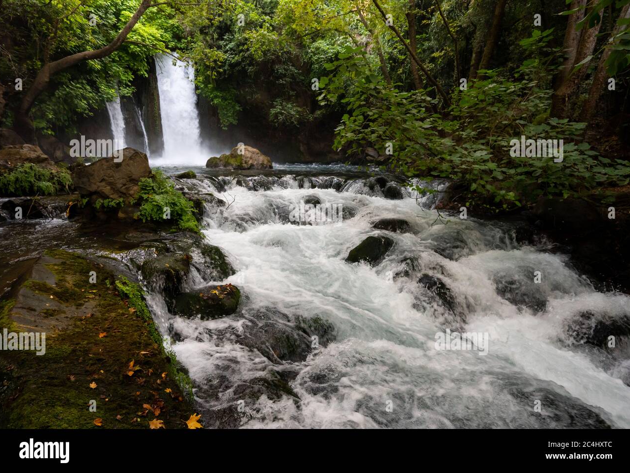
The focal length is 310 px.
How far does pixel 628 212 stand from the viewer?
5938mm

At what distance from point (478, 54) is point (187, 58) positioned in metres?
10.5

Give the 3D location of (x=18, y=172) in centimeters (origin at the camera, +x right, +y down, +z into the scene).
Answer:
(-735, -157, 769)

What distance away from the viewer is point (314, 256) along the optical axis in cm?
707

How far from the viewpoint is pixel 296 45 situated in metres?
18.8

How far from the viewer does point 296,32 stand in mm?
17005

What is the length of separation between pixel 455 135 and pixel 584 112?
3.50 meters

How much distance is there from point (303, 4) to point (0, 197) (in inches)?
427

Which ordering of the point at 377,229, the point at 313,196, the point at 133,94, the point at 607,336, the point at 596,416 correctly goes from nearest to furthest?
1. the point at 596,416
2. the point at 607,336
3. the point at 377,229
4. the point at 313,196
5. the point at 133,94

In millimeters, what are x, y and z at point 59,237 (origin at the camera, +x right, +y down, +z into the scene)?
(-4781, 24, 5797)

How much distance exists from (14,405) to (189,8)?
13466 mm

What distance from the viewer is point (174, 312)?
174 inches

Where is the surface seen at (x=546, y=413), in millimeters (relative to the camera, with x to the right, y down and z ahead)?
(2495, 1906, 3333)

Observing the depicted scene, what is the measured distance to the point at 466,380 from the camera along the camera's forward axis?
12.4 feet

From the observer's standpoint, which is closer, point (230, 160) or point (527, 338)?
point (527, 338)

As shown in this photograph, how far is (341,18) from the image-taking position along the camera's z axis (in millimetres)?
13218

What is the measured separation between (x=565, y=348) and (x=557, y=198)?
3535 millimetres

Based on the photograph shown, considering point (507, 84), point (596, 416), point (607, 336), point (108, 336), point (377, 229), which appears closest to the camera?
point (108, 336)

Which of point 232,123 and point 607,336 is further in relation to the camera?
point 232,123

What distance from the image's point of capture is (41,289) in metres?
3.06

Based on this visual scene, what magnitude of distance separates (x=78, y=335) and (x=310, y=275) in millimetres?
4053

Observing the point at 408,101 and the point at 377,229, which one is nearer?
the point at 408,101

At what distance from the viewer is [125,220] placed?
6.39 metres
